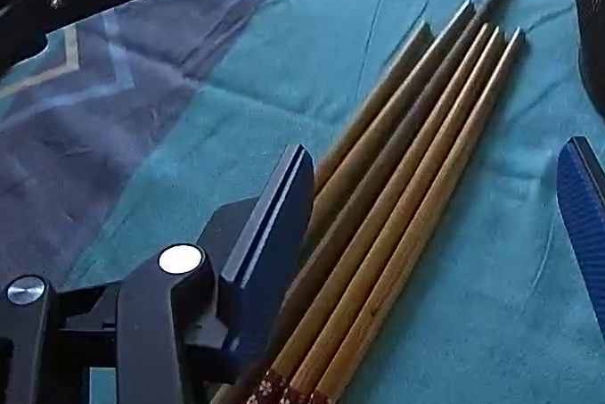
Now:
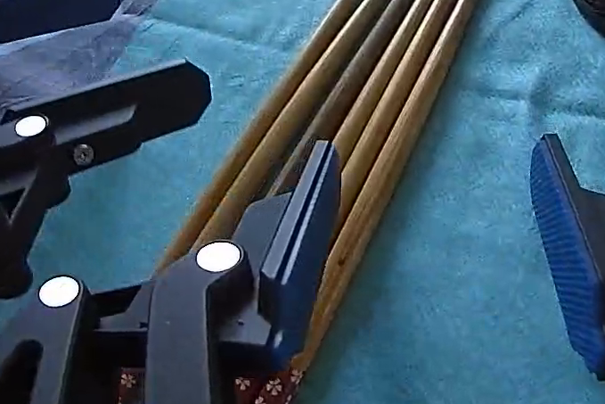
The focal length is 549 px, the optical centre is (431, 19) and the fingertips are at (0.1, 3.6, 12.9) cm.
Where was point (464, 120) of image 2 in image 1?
[484, 196]
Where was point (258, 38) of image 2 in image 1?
[307, 111]
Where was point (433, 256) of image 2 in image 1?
[450, 310]
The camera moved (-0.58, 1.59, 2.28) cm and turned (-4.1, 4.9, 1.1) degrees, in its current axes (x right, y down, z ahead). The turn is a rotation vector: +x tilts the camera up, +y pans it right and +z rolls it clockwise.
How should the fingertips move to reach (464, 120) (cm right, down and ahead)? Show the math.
Same point in image 1: (484, 196)
Lens distortion: too large to triangulate
Depth by eye ≈ 14.5 cm
Right of the camera = (x − centre x) × depth / focal length = (464 − 431) × 14.5 / 549 = 0.9 cm
Down from the camera = (y − centre y) × depth / focal length = (120 − 19) × 14.5 / 549 = 2.7 cm
From the fingertips = (right, down, depth) − fingertips = (0.9, 2.7, 14.5) − (0.1, 3.6, 12.9) = (0.8, -0.9, 1.6) cm
If I closed now, would that point be between the fingertips? no
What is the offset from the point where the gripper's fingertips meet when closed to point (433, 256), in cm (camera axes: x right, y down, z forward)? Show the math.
Same point in image 1: (450, 310)
Lens distortion: too large to triangulate
Depth by eye ≈ 12.2 cm
Right of the camera ≈ 0.1 cm
Down from the camera ≈ 5.6 cm
From the fingertips = (right, down, depth) − fingertips = (0.1, 5.6, 12.2) − (0.1, 3.6, 12.9) = (0.0, 2.0, -0.7) cm
If I closed now, would that point be between the fingertips? maybe
